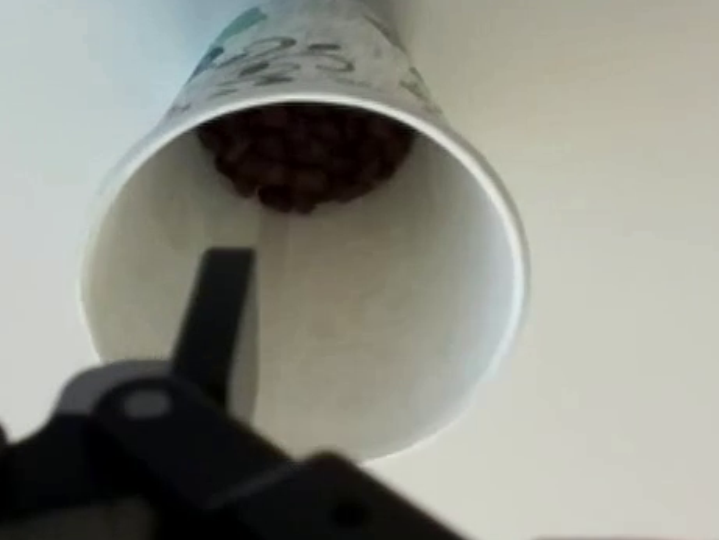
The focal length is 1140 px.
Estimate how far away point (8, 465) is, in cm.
10.9
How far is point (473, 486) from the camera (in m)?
0.393
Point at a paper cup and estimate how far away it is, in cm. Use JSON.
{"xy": [389, 275], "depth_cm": 28.9}
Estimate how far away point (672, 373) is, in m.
0.376
